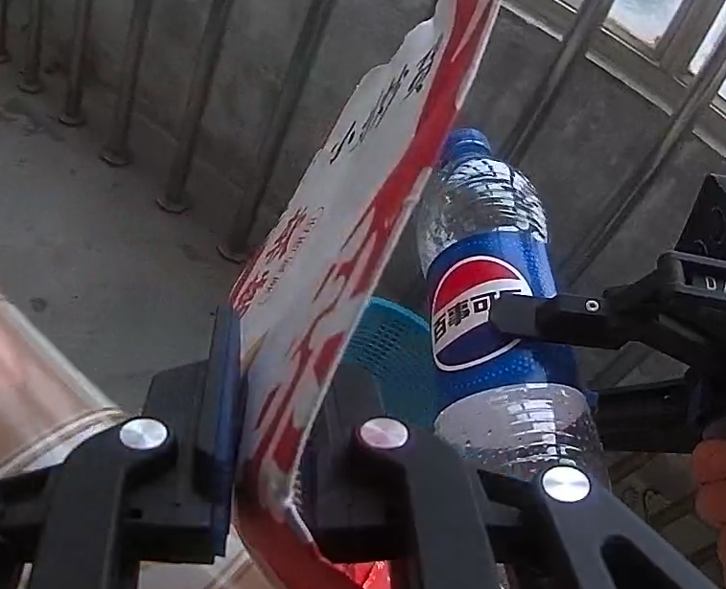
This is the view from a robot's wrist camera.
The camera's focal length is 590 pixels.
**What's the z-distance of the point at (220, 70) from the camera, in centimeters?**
about 95.0 cm

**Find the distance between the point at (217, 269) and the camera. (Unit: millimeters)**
about 971 mm

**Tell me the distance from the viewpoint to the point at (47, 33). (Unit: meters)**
about 0.972 m

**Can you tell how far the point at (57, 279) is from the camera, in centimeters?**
about 82.7 cm

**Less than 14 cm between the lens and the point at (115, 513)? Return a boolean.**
true

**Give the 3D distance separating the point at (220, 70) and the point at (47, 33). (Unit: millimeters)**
about 403 mm

